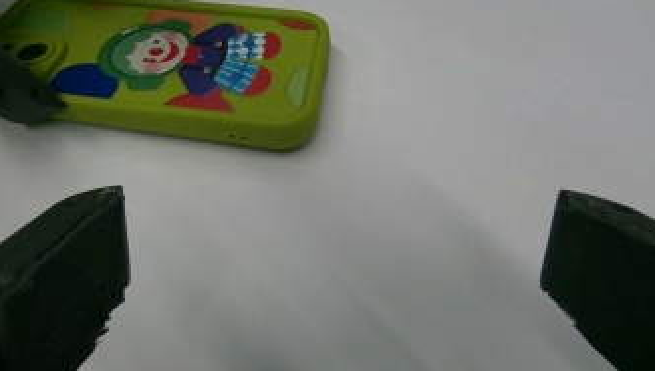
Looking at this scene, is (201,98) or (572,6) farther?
(572,6)

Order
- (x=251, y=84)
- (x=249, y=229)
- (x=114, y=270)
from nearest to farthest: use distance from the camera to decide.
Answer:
1. (x=114, y=270)
2. (x=249, y=229)
3. (x=251, y=84)

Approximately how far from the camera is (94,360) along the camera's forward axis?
0.12 meters

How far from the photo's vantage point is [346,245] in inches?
5.90

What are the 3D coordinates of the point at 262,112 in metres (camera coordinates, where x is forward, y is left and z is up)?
(0.167, 0.026, 0.029)

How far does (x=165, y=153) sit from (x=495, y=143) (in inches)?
5.21

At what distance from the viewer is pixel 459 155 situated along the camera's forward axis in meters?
0.17

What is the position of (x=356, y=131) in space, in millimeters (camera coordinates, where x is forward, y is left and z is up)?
(179, -11, 22)

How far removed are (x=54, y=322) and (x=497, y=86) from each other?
19.3cm

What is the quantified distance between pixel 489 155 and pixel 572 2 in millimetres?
129

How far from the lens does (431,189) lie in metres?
0.17

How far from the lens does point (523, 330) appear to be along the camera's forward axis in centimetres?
13.8

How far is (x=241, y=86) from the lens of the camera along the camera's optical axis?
0.17m

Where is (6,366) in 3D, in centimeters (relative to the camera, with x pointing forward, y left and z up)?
(5.1, 4.0, -2.2)

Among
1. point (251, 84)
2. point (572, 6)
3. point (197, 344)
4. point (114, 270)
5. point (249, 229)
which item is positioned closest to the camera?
point (114, 270)

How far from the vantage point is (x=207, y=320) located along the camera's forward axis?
0.13 meters

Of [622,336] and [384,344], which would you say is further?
[384,344]

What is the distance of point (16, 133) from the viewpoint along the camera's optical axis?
0.545ft

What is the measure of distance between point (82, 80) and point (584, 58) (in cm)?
23.0

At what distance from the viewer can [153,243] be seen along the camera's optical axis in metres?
0.14

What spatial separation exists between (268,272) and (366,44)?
0.412ft

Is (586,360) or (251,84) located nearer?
(586,360)

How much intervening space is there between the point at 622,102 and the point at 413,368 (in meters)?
0.15
